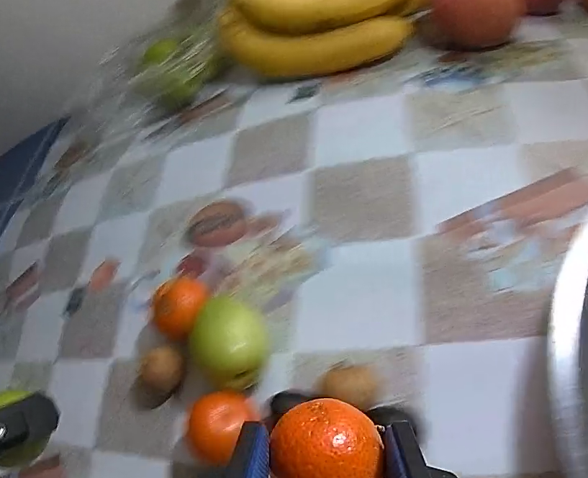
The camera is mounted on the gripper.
dist the surface at column 186, row 273 to the surface at column 275, row 184: 3.3 in
further back: the surface at column 172, row 381 or the surface at column 478, row 62: the surface at column 478, row 62
est. distance the surface at column 292, row 210 to the surface at column 77, row 476: 8.8 in
front-most of the surface at column 77, row 476, the surface at column 47, row 245: the surface at column 77, row 476
